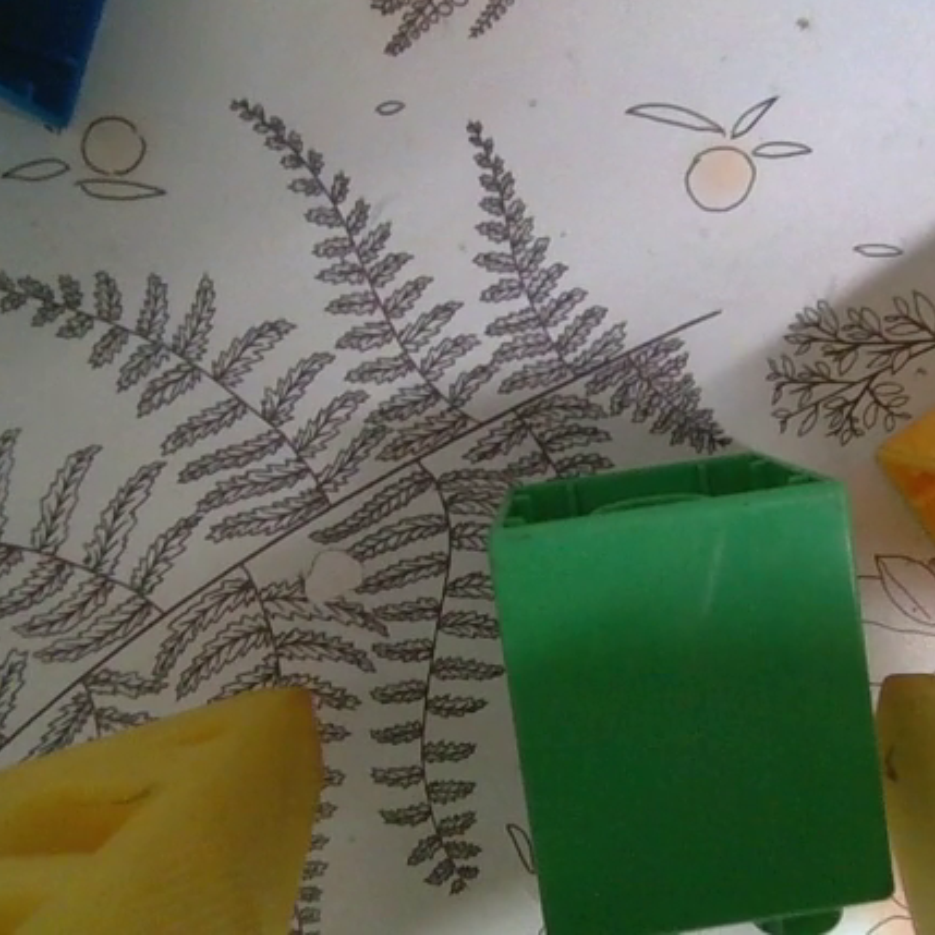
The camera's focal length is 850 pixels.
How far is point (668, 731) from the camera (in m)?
0.074
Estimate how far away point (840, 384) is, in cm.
10.5
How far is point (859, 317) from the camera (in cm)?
10.4
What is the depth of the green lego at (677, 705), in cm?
7.4
